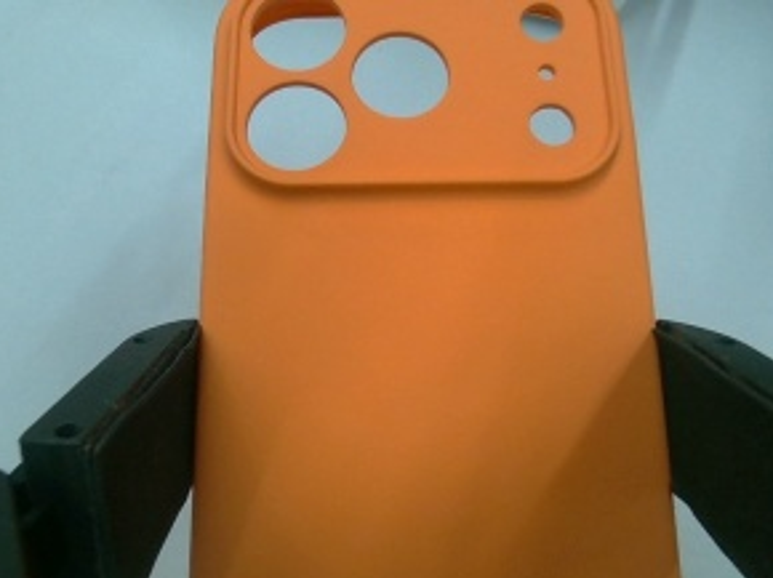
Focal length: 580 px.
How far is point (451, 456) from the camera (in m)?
0.08
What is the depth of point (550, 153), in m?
0.09
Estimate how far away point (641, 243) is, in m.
0.09
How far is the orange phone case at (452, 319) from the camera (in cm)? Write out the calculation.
Actual size ~ 6.7 cm
Opposite edges: (203, 319), (651, 319)
Size in the image = 651 - 203 = 448 px
Distance from the camera = focal length * actual size / size in the image = 580 * 6.7 / 448 = 8.7 cm
